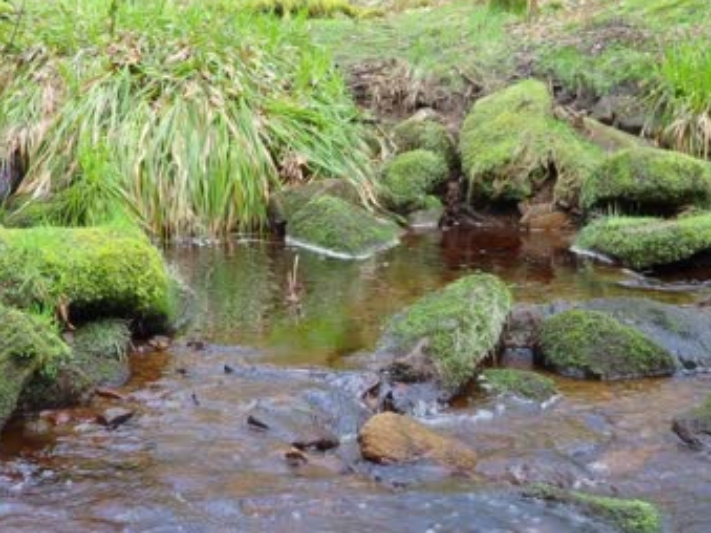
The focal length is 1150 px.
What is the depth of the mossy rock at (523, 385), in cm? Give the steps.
Edges: (477, 377), (558, 390)
True size ≈ 34.2 cm
Size in the image = sqrt((558 - 477)^2 + (390 - 377)^2) = 82 px
Distance = focal length * true size / size in the image = 1150 * 34.2 / 82 = 479.6 cm
